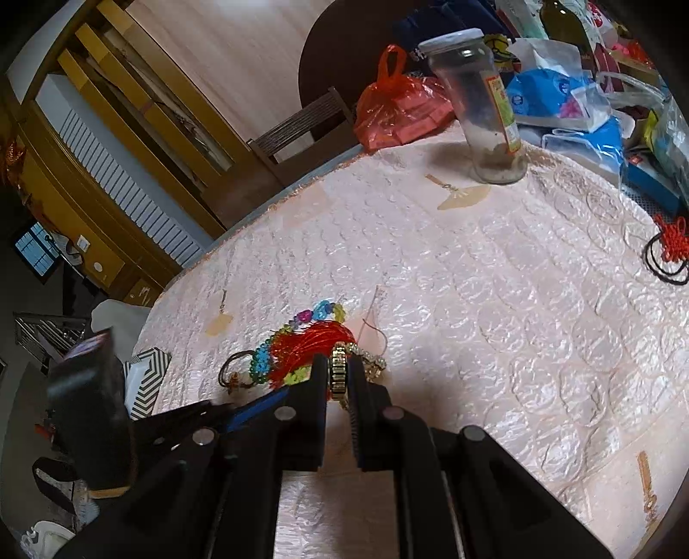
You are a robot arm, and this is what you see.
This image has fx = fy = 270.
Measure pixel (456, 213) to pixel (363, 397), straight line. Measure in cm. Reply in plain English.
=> I get 23.3 centimetres.
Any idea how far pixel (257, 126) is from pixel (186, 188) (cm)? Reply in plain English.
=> My estimate is 43.6 centimetres.
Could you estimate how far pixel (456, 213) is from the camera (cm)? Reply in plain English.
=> It's about 24.7 centimetres away.
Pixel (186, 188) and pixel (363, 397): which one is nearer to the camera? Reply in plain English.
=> Pixel (363, 397) is nearer.
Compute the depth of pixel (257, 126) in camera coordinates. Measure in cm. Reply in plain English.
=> I'd say 98.2 centimetres.
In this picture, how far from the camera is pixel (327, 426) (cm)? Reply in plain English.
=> It's 18.2 centimetres away.
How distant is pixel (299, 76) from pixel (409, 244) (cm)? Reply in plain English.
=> Looks like 105.9 centimetres.
